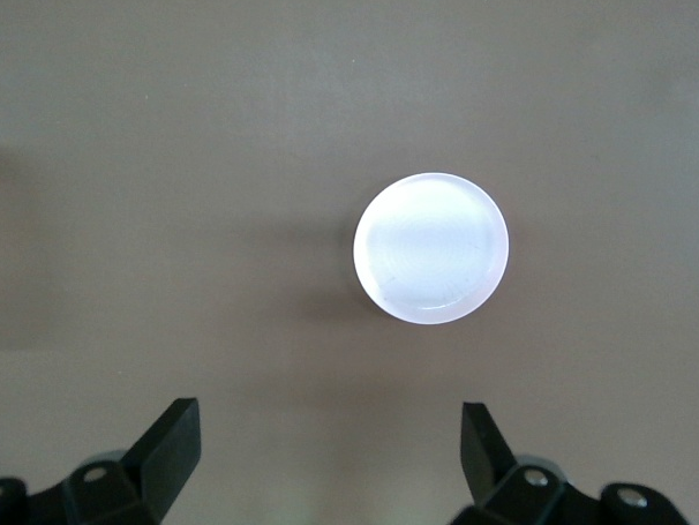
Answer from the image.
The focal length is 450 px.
Compared with the jaws, is the pink plate at (430, 249) on the left or the right? right
How far does the hand have to reach forward to get level with the pink plate at (430, 249)? Answer in meters. A rough figure will do. Just the number. 0.38
